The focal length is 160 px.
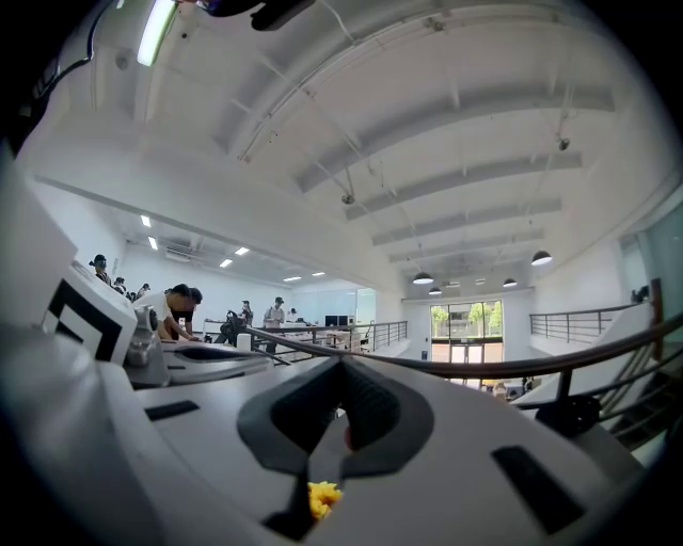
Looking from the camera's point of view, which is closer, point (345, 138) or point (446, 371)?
point (446, 371)

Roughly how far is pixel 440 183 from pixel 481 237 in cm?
243.8

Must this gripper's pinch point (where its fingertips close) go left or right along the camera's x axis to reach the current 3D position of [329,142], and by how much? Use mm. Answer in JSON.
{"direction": "left", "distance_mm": 181}

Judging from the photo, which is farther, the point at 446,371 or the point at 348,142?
the point at 348,142

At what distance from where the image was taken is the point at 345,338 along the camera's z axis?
4.094 meters

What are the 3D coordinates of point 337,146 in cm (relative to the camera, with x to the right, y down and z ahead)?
(-7.3, -178.9, 193.1)

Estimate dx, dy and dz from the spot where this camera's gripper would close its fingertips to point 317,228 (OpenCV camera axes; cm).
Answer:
(-50.8, -96.2, 307.4)

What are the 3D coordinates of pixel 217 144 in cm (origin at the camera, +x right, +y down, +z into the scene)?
(-177.9, -183.0, 156.8)

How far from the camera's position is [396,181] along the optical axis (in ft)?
8.561

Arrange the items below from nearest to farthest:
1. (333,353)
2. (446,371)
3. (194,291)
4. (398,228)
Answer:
(446,371), (333,353), (194,291), (398,228)

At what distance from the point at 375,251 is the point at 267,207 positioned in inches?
121.08

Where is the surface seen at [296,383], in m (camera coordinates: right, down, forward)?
(-0.024, 0.056, 0.072)

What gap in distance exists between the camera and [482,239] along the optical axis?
12.033 feet

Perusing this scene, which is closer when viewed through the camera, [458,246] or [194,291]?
[194,291]

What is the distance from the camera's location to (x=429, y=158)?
2.069 metres

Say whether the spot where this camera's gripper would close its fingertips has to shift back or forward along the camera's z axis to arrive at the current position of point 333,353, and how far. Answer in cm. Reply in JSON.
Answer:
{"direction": "forward", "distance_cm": 98.4}

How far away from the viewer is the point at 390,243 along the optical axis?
4354 mm

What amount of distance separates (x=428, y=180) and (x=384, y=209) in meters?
1.048

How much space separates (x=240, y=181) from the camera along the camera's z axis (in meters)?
2.241

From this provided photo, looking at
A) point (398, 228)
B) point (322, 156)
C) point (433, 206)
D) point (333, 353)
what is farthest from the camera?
point (398, 228)

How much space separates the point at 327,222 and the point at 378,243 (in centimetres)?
161.5

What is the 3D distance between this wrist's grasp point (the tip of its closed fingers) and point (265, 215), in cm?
289.6

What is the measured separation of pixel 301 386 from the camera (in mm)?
71

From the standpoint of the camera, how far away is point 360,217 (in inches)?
132.07

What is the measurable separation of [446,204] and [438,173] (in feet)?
2.743

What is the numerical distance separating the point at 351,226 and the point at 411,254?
216.8 centimetres

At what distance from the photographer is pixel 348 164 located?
2.102m
